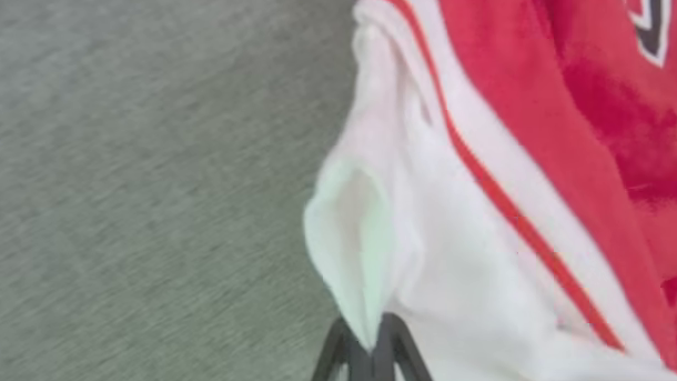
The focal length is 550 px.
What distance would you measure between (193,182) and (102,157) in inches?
1.03

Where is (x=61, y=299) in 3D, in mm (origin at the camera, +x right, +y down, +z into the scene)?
(-80, 32, 161)

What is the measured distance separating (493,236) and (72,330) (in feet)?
0.40

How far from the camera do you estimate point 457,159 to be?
0.14m

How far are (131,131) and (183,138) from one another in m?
0.01

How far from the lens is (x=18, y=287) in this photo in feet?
0.53

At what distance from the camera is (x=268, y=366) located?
16.5cm

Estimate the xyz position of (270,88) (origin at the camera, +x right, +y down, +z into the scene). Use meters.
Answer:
(-0.020, -0.029, 0.165)

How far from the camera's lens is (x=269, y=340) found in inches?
6.48

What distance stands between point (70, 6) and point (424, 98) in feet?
0.34

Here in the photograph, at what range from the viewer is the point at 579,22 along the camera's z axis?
0.474ft

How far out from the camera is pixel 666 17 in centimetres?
15.6

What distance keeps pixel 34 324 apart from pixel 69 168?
4.7 centimetres

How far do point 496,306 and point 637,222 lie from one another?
0.171 feet

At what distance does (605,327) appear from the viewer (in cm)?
14.1

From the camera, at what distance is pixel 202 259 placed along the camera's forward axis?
0.535 feet

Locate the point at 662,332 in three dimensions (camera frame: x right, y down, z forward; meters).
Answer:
(0.092, 0.040, 0.146)

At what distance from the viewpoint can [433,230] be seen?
0.14 metres
